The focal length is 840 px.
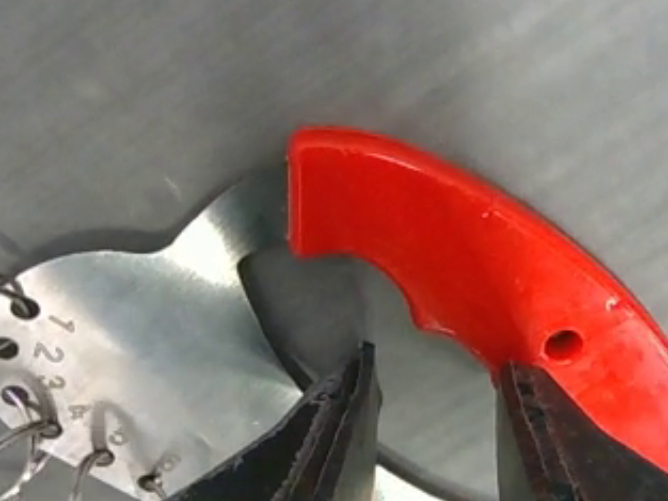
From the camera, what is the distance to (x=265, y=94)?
12.6 cm

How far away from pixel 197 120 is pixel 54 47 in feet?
0.07

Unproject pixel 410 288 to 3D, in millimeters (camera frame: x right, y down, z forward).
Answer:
(13, 6, 138)

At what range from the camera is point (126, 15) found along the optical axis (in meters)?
0.12

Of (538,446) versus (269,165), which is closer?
(538,446)

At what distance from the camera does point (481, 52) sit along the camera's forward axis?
12.4cm

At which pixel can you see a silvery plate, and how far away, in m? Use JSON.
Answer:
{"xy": [146, 359], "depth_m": 0.146}

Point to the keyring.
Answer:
(498, 282)

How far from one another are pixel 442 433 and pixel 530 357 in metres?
0.03

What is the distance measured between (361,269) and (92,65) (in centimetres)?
5.1

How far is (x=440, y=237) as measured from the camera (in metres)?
0.13

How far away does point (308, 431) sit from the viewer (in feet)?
0.34

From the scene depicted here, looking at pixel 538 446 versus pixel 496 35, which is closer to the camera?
pixel 538 446

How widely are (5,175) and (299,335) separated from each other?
52 millimetres

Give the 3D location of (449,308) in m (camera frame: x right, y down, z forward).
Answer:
(0.019, 0.010, 0.139)

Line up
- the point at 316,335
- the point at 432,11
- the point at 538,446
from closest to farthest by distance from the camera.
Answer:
the point at 538,446 → the point at 432,11 → the point at 316,335

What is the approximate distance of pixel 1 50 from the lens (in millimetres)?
122

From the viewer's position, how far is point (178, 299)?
141 mm

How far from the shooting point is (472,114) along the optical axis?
129 millimetres
